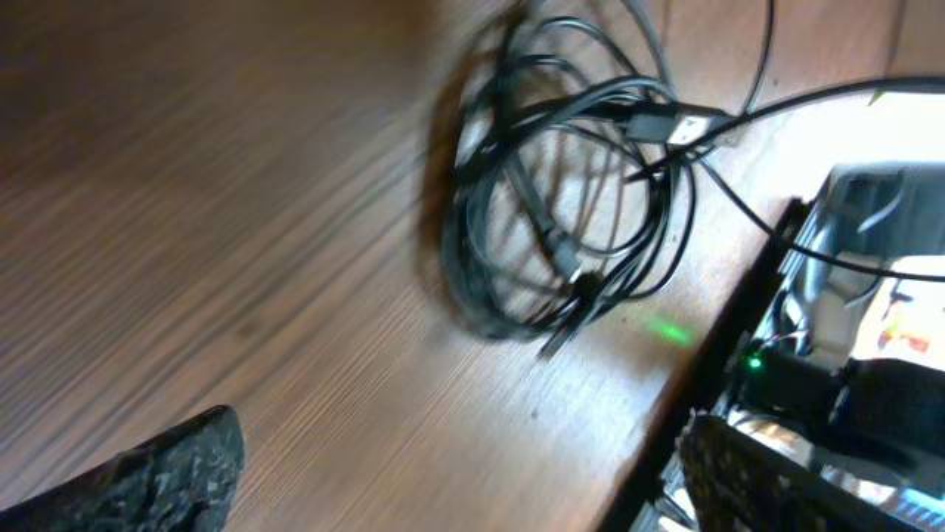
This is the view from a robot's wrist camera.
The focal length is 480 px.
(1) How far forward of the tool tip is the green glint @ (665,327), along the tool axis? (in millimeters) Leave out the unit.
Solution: 220
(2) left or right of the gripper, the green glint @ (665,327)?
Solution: right
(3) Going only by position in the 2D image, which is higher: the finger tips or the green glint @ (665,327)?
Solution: the green glint @ (665,327)
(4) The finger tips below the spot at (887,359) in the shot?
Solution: yes
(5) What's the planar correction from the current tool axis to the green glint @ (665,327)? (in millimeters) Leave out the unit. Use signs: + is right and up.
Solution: (138, -118)
